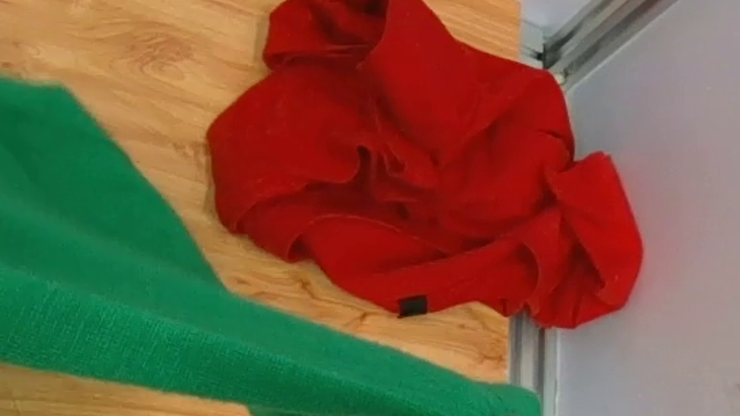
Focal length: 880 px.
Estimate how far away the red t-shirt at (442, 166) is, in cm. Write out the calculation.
Actual size ≈ 26.0 cm
Opposite edges: (267, 73), (639, 272)
Size in pixels = sqrt((639 - 267)^2 + (272 - 73)^2) = 422 px
Depth = focal length * actual size / size in pixels = 880 * 26.0 / 422 = 54.2 cm
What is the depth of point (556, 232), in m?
0.55
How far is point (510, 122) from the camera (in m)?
0.55
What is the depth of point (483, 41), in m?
0.63
